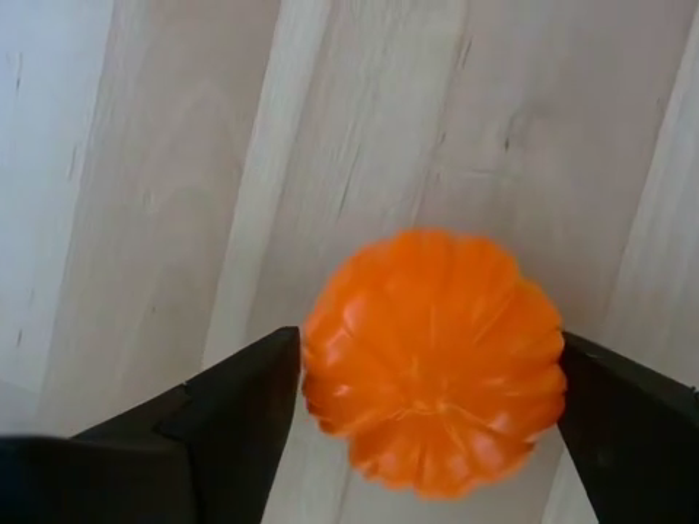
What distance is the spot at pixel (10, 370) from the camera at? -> It's 136 millimeters away.
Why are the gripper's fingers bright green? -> They aren't green; they're black.
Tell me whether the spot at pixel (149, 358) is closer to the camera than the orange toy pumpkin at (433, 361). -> no
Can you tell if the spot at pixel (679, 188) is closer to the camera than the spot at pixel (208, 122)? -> yes
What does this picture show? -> A shiny orange, ribbed object that looks like a toy pumpkin sits between two black gripper fingers above a pale wooden surface.
